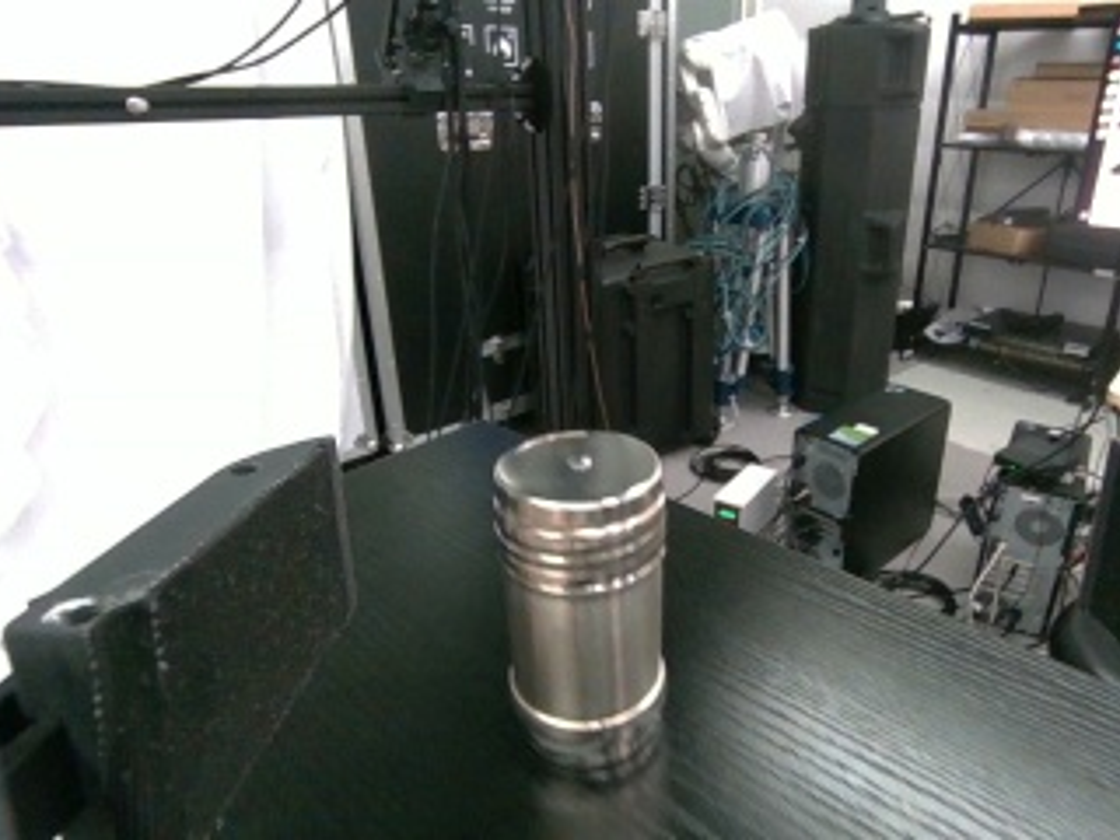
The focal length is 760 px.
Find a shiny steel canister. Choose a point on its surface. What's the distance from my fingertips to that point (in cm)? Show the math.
Where the fingertips would meet: pixel (703, 462), depth ≈ 11.2 cm
Shiny steel canister: pixel (579, 484), depth ≈ 17.5 cm
Ahead = object depth − fingertip depth = 17.5 − 11.2 = 6.3 cm
Right of the fingertips ≈ -2.4 cm
Down from the fingertips ≈ 0.9 cm
Distance = √(ahead² + right² + down²) = √(6.3² + (-2.4)² + 0.9²) = 6.8 cm
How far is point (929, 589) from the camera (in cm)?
162.9
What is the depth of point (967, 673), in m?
0.228
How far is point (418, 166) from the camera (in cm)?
185.1
